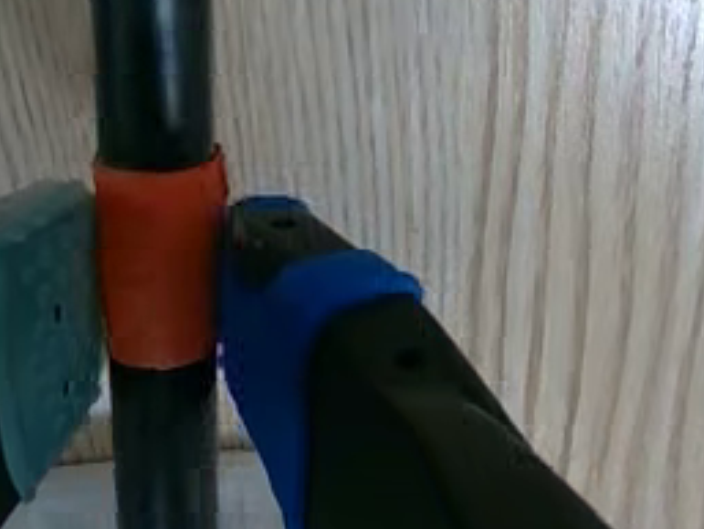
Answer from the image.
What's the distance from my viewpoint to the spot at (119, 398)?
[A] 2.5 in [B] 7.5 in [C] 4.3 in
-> C
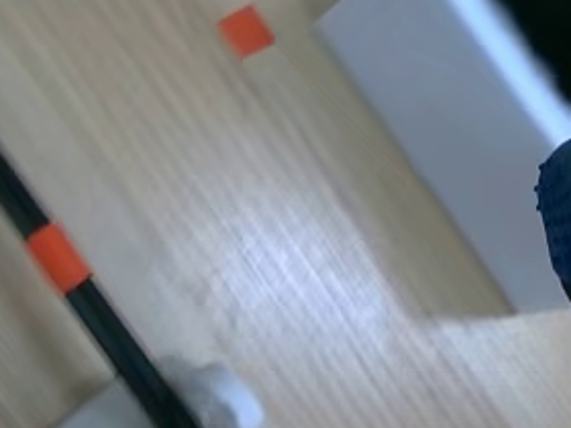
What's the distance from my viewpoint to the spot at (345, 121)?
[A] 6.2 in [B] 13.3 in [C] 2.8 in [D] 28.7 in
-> B
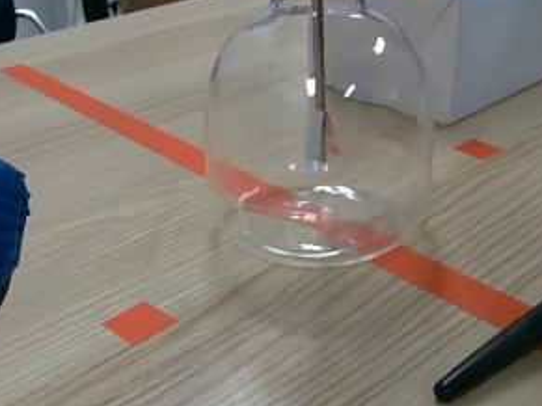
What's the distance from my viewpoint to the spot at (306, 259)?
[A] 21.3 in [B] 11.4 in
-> B
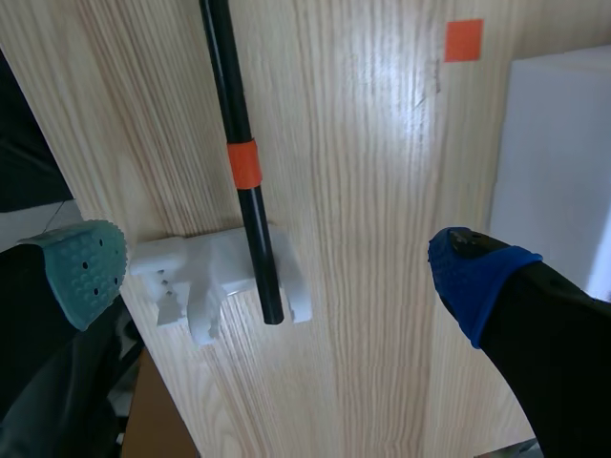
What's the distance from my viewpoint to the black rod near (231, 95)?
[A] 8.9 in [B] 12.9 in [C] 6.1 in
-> C
